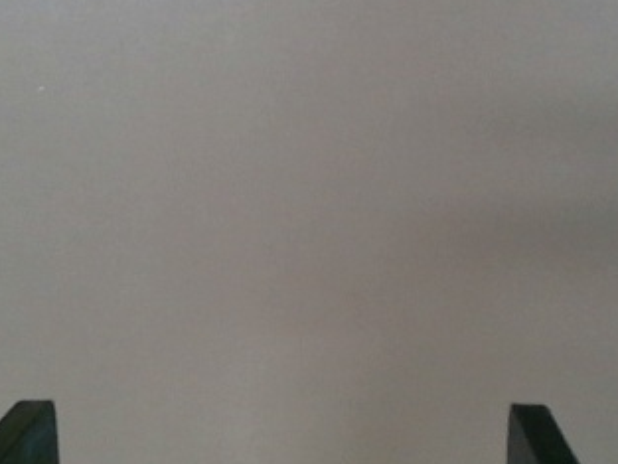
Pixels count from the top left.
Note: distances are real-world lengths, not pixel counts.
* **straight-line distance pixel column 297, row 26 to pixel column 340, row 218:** 0.16 metres
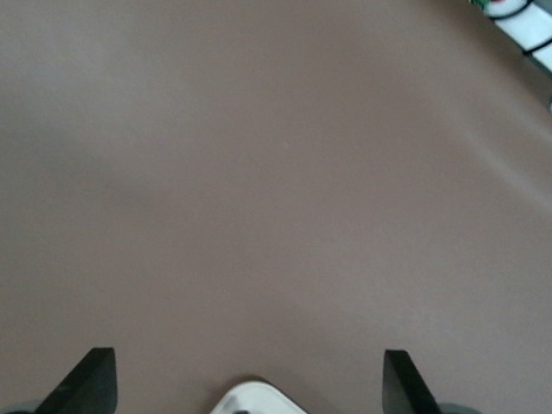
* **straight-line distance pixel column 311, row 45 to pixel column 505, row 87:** 0.21 metres
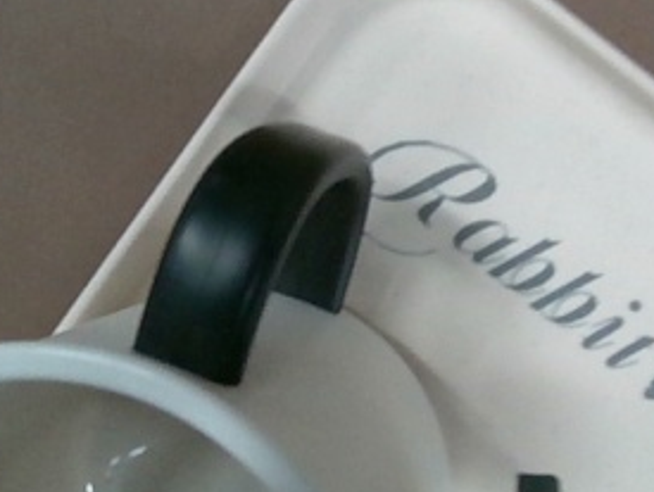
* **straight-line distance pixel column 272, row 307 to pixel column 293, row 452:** 0.05 metres
